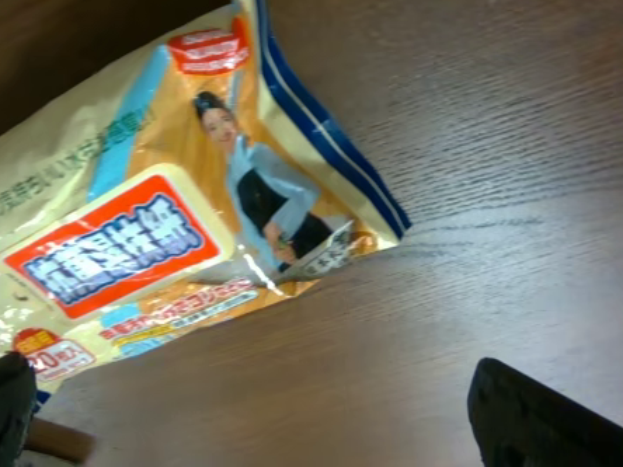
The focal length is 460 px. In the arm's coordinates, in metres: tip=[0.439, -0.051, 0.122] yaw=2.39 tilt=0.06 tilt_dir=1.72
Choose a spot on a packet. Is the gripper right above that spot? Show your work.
Packet: pixel (177, 195)
Going straight down, the gripper lands at: (240, 203)
Offset right in the image ~ -0.023 m
Offset up in the image ~ 0.006 m
Image right, in the arm's axes = (cos(yaw), sin(yaw)) = (cos(2.39), sin(2.39)) = (-0.731, 0.683)
Image up, in the arm's axes = (-sin(yaw), cos(yaw)) = (-0.683, -0.731)
Move = offset right * image right + offset up * image up = -0.023 * (-0.731, 0.683) + 0.006 * (-0.683, -0.731) = (0.013, -0.020) m
New position = tip + move = (0.439, -0.051) + (0.013, -0.020) = (0.452, -0.071) m
Distance to move = sqrt(0.013**2 + (-0.020)**2) = 0.024 m
Lined up (within 0.02 m)? 0.024 >= 0.02, so no
